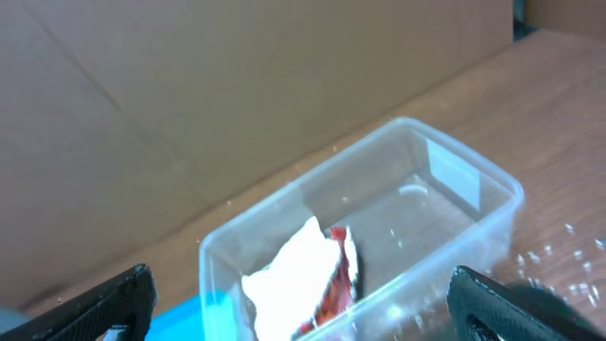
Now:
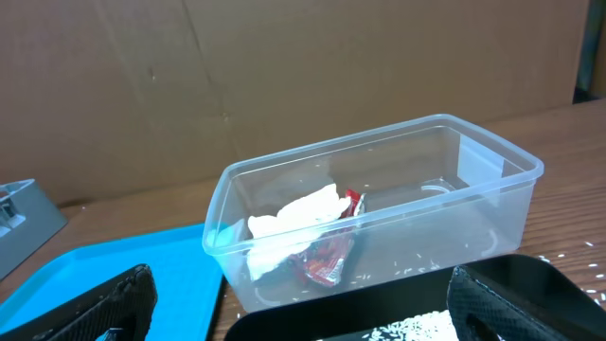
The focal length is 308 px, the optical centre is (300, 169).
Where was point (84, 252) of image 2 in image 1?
out of view
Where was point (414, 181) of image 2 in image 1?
[389, 183]
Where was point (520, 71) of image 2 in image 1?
[460, 26]
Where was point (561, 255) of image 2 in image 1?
[547, 247]
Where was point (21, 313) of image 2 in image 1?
out of view
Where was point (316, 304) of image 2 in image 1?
out of view
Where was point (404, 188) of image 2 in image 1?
[383, 196]
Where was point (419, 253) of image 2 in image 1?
[424, 294]
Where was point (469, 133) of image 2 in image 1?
[436, 140]
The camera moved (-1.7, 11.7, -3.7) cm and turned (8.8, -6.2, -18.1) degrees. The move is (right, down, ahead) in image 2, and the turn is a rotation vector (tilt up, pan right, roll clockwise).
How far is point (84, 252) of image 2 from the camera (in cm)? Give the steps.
Same point in image 1: out of view, so can't triangulate
Depth ≈ 48.0 cm
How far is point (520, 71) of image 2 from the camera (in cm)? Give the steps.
Same point in image 1: (460, 26)
Lens distortion: small
With the camera's turn undone = (460, 26) rotated by (-8.8, 6.2, 18.1) degrees = (527, 133)
Disparity in y = 133 − 71 = 62 px
Pixels from centre = 133 − 169 = -36 px
Depth = (focal length × move down − pixels from centre × move ahead) ÷ disparity = (308 × 11.7 − (-36) × (-3.7)) ÷ 62 = (3603.6 − 133.2) ÷ 62 = 3470.4 ÷ 62 = 56.0 cm
